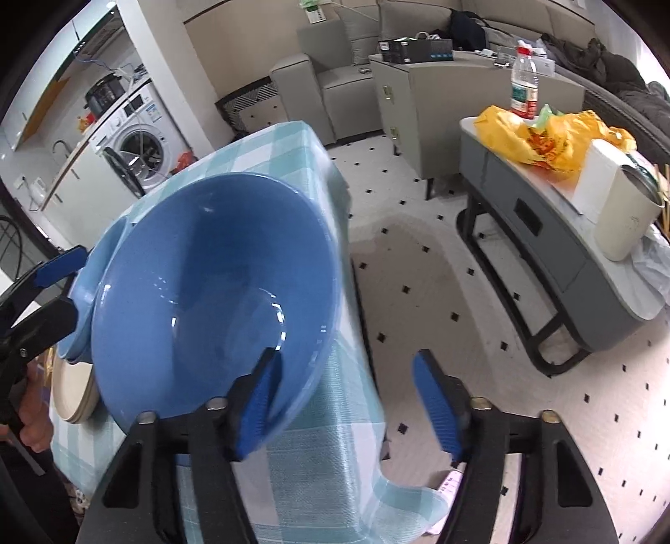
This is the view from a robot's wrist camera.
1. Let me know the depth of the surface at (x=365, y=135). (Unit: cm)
118.6
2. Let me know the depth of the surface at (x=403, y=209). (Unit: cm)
84.5
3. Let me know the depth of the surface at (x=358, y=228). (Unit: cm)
84.2
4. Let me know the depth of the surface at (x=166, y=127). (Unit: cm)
97.7
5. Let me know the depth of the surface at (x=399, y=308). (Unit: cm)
66.2
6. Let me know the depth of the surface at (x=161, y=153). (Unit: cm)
109.9
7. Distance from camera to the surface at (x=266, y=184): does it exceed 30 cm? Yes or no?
No.
